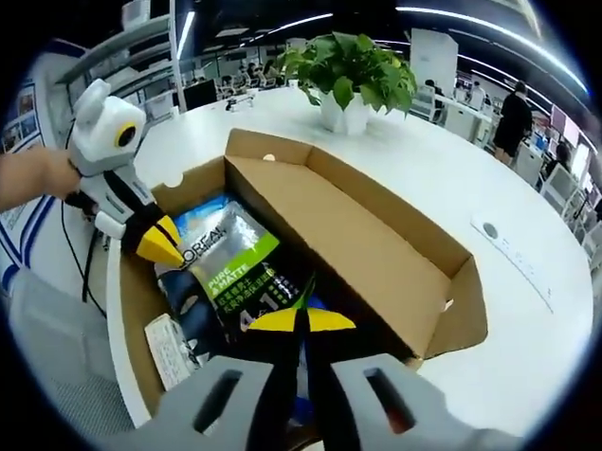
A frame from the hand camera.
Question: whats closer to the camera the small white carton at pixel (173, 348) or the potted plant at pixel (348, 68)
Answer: The small white carton

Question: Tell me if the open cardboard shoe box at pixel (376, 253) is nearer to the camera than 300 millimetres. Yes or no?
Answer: Yes

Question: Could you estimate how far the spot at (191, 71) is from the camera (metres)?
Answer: About 4.139 metres

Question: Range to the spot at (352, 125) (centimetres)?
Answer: About 48.9 centimetres

